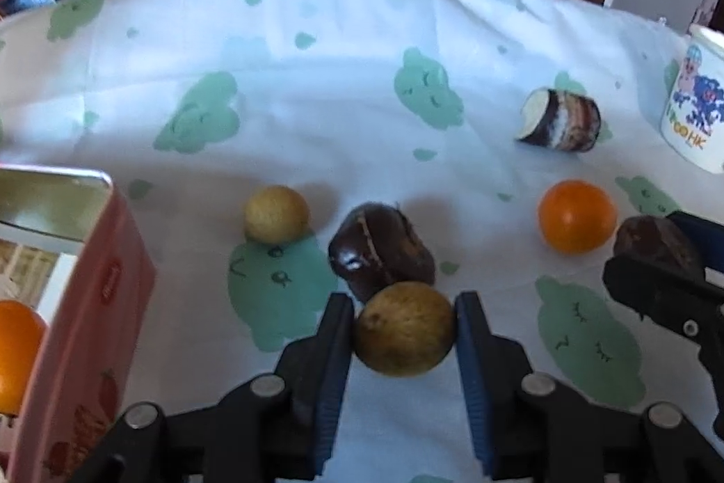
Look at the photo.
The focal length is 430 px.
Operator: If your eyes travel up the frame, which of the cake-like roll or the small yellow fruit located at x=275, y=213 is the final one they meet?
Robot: the cake-like roll
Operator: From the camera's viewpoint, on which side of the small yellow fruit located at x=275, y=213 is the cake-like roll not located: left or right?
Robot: left
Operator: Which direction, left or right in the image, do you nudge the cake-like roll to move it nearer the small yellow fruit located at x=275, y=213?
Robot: left
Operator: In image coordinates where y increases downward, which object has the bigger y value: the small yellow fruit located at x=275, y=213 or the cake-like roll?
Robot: the small yellow fruit
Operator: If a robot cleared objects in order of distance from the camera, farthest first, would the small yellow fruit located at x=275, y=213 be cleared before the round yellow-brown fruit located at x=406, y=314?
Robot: yes
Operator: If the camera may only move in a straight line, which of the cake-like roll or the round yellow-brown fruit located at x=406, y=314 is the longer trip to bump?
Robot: the cake-like roll
